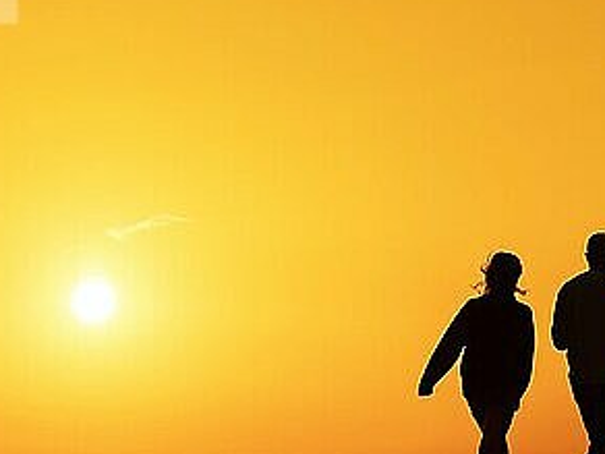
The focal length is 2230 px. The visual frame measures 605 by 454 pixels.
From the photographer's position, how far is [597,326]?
700 inches

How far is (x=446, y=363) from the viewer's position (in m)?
18.3

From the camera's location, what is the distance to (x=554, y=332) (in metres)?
18.1

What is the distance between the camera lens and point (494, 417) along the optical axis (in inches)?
709

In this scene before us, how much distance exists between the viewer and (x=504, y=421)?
18010mm

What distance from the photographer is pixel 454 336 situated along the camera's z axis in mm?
18220

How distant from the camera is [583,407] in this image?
58.8 ft
